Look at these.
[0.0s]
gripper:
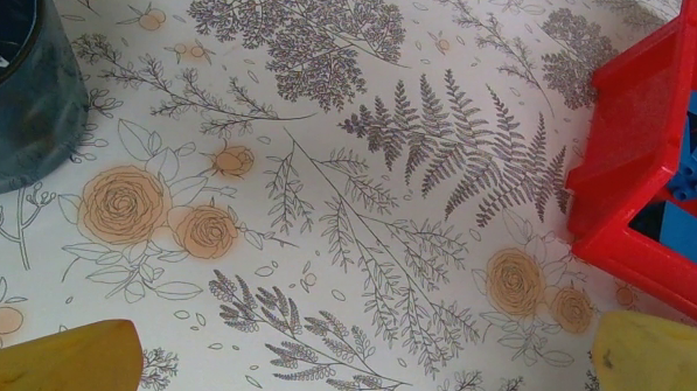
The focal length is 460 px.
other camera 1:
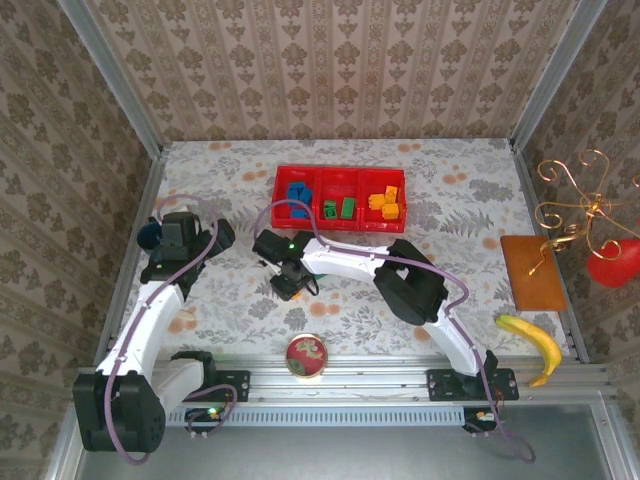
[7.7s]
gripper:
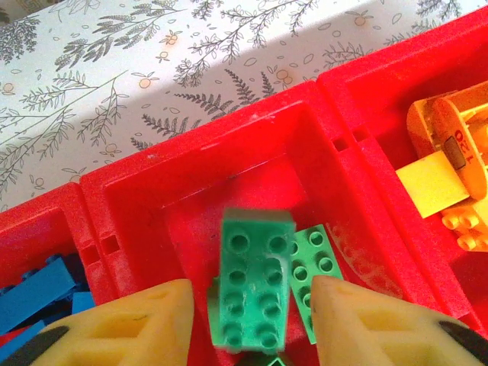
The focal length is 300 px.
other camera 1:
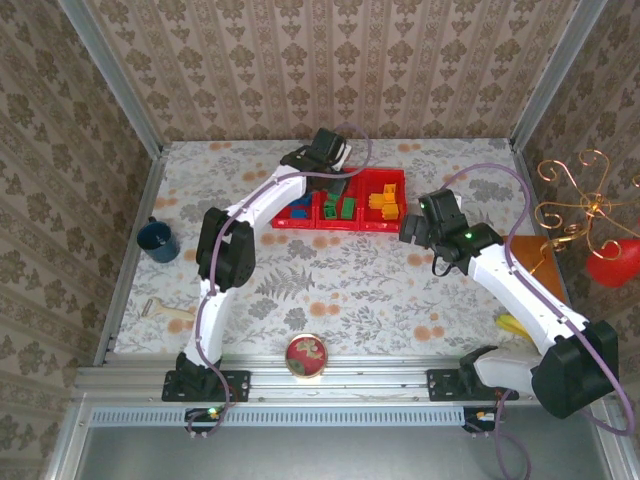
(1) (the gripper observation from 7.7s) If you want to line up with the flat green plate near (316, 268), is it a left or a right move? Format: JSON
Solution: {"estimate": "right"}
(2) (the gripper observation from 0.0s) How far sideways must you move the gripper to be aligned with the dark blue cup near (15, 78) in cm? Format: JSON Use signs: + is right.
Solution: {"right_cm": -11}
